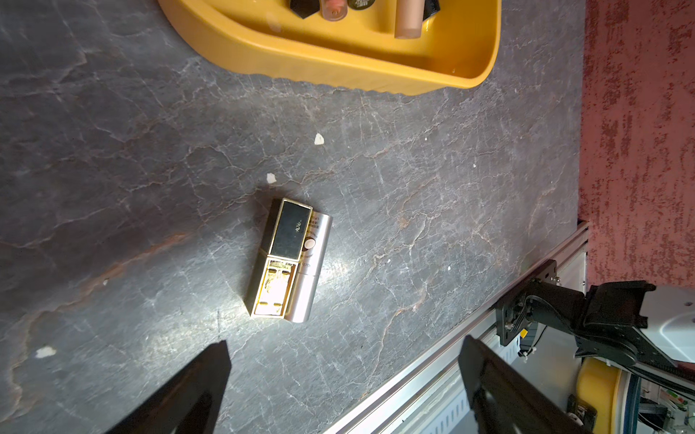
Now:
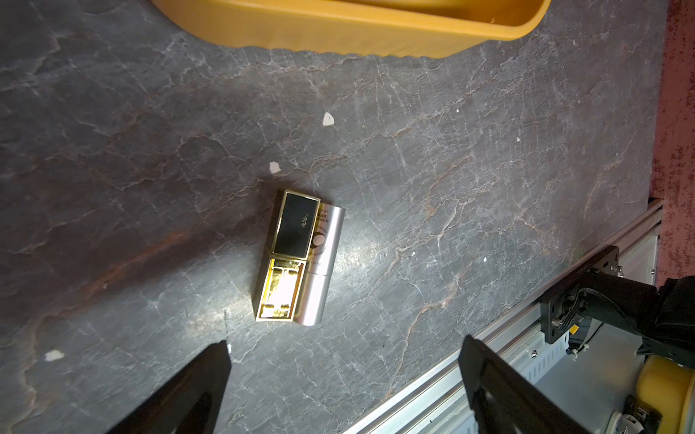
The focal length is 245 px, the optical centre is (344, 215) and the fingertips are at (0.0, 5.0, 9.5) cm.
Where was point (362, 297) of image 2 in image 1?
[344, 300]
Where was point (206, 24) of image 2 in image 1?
[219, 53]
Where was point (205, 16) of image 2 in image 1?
[219, 47]
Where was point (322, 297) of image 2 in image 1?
[310, 296]
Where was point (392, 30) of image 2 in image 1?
[378, 74]
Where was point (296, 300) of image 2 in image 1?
[287, 299]
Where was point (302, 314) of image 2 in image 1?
[292, 313]
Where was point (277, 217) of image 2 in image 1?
[274, 221]
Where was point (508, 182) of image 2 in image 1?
[466, 201]
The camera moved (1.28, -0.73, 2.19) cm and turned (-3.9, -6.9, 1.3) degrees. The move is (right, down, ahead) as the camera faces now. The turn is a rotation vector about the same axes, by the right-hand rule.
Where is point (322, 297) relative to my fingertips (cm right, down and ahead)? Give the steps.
In image 1: (310, 296)
Lens distortion: small
Corrected for the turn = (310, 296) rotated by (3.9, 6.9, -1.3) degrees = (342, 278)
Shift in x = 342 - 322 = 20 px
Pixels from centre = 342 - 344 = -2 px
Depth = (focal length * move right - pixels from centre * move ahead) / shift = (245 * 1.28 - (-2) * 2.19) / 20 = (313.6 - (-4.38)) / 20 = 317.98 / 20 = 15.9 cm
Right of the camera ~ -1.4 cm
Down from the camera ~ 5.0 cm
From the fingertips = (right, down, depth) - fingertips = (-1.4, 5.0, 15.9) - (0.0, 5.0, 9.5) = (-1.4, 0.0, 6.4) cm
Between the fingers? no
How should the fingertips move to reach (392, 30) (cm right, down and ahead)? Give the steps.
In image 1: (378, 74)
Lens distortion: small
Corrected for the turn = (378, 74) rotated by (3.9, 6.9, -1.3) degrees = (407, 46)
Shift in y = 46 - 30 = 16 px
Pixels from centre = 46 - 215 = -169 px
Depth = (focal length * move down - pixels from centre * move ahead) / shift = (245 * (-0.73) - (-169) * 2.19) / 16 = (-178.85 - (-370.11)) / 16 = 191.26 / 16 = 12.0 cm
Right of the camera ~ 2.3 cm
Down from the camera ~ -8.5 cm
From the fingertips = (right, down, depth) - fingertips = (2.3, -8.5, 12.0) - (0.0, 5.0, 9.5) = (2.3, -13.5, 2.5) cm
Between the fingers? no
